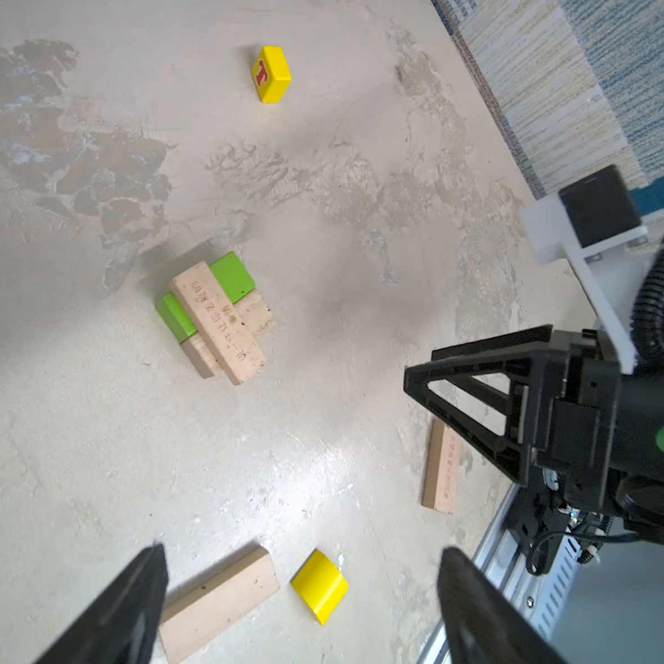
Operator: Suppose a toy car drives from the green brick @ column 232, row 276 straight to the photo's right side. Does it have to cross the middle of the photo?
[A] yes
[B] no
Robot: A
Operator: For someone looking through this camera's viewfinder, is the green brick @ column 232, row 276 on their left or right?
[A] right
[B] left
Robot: B
